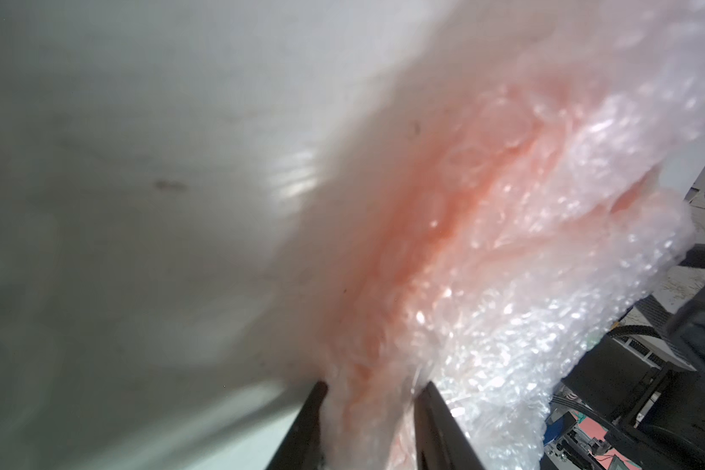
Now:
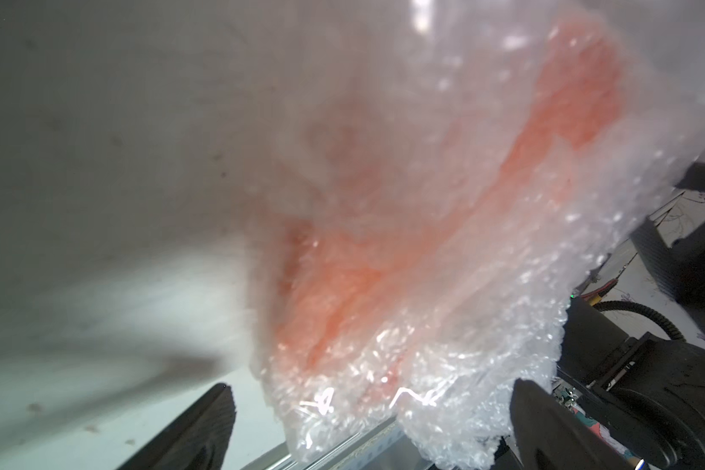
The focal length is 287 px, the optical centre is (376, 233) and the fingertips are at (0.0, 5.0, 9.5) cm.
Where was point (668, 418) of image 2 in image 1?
[702, 457]
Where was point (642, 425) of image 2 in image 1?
[674, 464]
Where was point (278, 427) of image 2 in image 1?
out of view
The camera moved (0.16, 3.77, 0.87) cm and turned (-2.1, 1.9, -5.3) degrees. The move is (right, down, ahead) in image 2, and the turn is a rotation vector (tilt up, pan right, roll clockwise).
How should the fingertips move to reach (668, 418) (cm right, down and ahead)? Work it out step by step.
Match in image 1: (702, 457)
Lens distortion: small
Corrected for the turn = (702, 457) rotated by (2.1, -1.9, 5.3) degrees = (652, 460)
Disparity in y = 460 − 418 = 42 px
Pixels from centre = 460 − 233 = 227 px
Depth = (focal length × move down − pixels from centre × move ahead) ÷ disparity = (287 × 3.77 − 227 × 0.87) ÷ 42 = (1081.99 − 197.49) ÷ 42 = 884.5 ÷ 42 = 21.1 cm
Right of the camera ≈ 21.6 cm
Down from the camera ≈ 12.8 cm
Offset = (right, down, depth) − fingertips = (21.6, 12.8, 21.1) − (0.0, 5.0, 9.5) = (21.6, 7.8, 11.6) cm
Would closing now pinch that exact spot? no
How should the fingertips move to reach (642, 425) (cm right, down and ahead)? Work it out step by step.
Match in image 1: (674, 464)
Lens distortion: small
Corrected for the turn = (674, 464) rotated by (2.1, -1.9, 5.3) degrees = (626, 465)
Disparity in y = 465 − 425 = 40 px
Pixels from centre = 465 − 233 = 232 px
Depth = (focal length × move down − pixels from centre × move ahead) ÷ disparity = (287 × 3.77 − 232 × 0.87) ÷ 40 = (1081.99 − 201.84) ÷ 40 = 880.15 ÷ 40 = 22.0 cm
Right of the camera ≈ 20.5 cm
Down from the camera ≈ 13.9 cm
Offset = (right, down, depth) − fingertips = (20.5, 13.9, 22.0) − (0.0, 5.0, 9.5) = (20.5, 8.9, 12.5) cm
Would closing now pinch that exact spot? no
